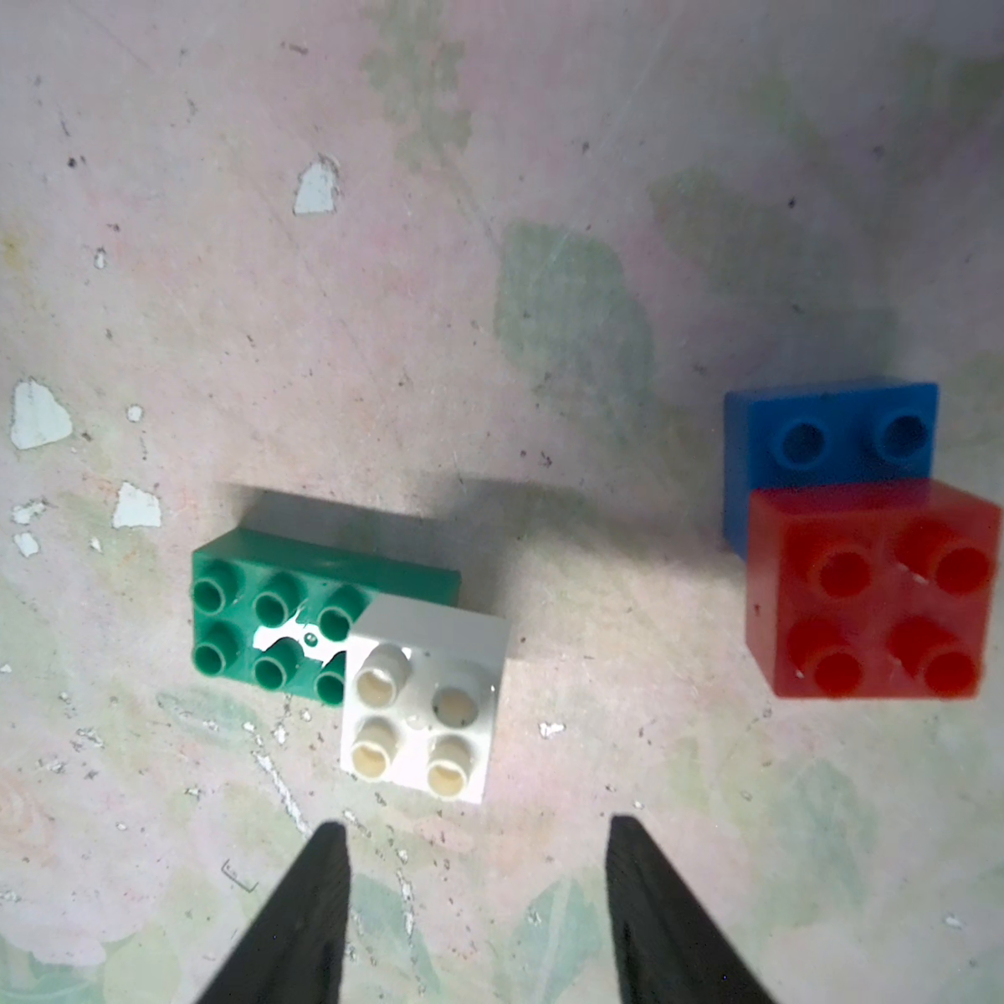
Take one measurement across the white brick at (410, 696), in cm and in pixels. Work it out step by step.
True span ~ 3.0 cm
Edge pixels: (344, 688), (496, 708)
Span in the image = sqrt((496 - 344)**2 + (708 - 688)**2) = 153 px
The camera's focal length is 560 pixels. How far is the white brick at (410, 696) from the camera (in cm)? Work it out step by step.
Distance from the camera = focal length * true span / span in the image = 560 * 3.0 / 153 = 11.0 cm
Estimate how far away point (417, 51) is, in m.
0.120
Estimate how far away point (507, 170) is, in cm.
12.2
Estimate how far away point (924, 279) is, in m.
0.112
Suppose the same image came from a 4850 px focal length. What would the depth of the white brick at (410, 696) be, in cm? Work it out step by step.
Distance from the camera = focal length * true span / span in the image = 4850 * 3.0 / 153 = 95.1 cm
